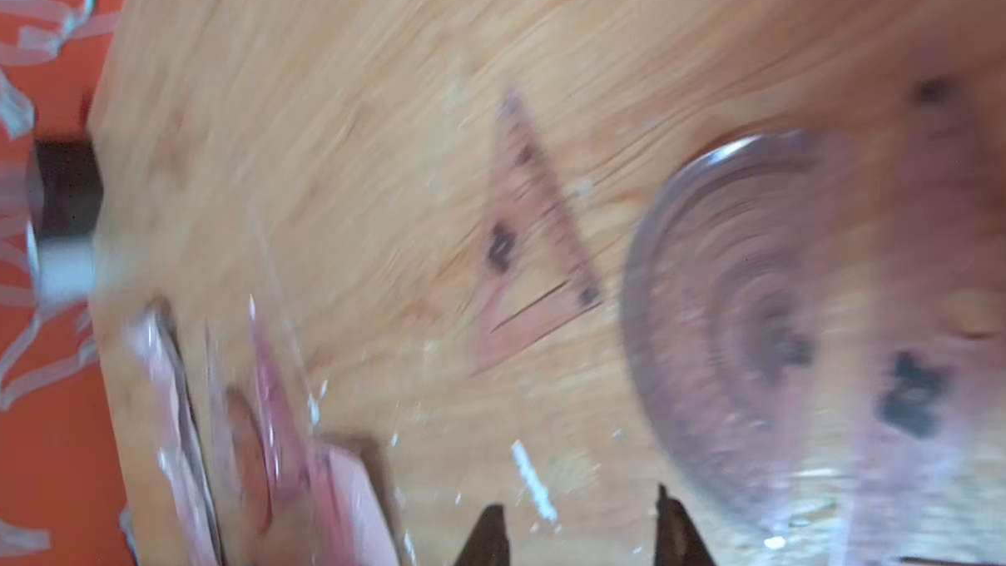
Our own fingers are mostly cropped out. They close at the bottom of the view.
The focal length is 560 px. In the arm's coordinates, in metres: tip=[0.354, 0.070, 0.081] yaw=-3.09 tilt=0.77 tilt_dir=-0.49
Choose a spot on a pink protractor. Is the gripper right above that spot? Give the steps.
Pink protractor: pixel (720, 325)
Going straight down, the gripper lands at: (756, 400)
Gap right in the image ≈ -0.011 m
Gap up in the image ≈ 0.018 m
Image right, in the arm's axes = (cos(yaw), sin(yaw)) = (cos(-3.09), sin(-3.09)) = (-0.999, -0.052)
Image up, in the arm's axes = (-sin(yaw), cos(yaw)) = (0.052, -0.999)
Move = gap right × image right + gap up × image up = -0.011 × (-0.999, -0.052) + 0.018 × (0.052, -0.999) = (0.012, -0.017) m
Goal = tip + move = (0.354, 0.070) + (0.012, -0.017) = (0.366, 0.053) m
Length of the move = √(0.012² + (-0.017)²) = 0.021 m
Lined up (within 0.02 m)? 0.021 ≥ 0.02, so no
